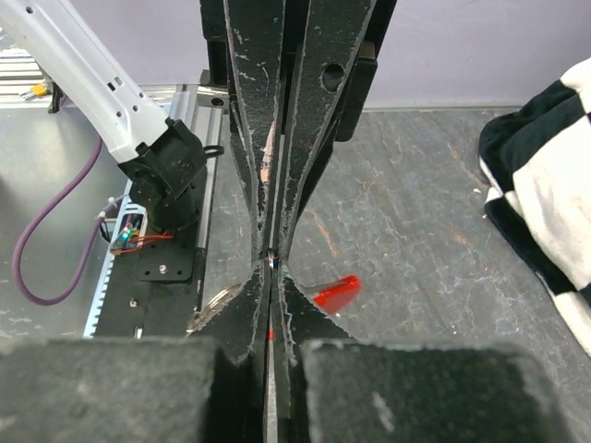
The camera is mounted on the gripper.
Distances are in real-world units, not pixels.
1. Calculate the distance from the point at (31, 132) to the point at (82, 264).
316 millimetres.
2. For this image, determine the depth of the point at (282, 270).
130 millimetres.
3. Give the depth of the point at (299, 173) relative to the camera.
145 millimetres.
4. Looking at this photo, would you say the point at (242, 101) is nearer to the camera than the point at (419, 249)? True or false?
True.
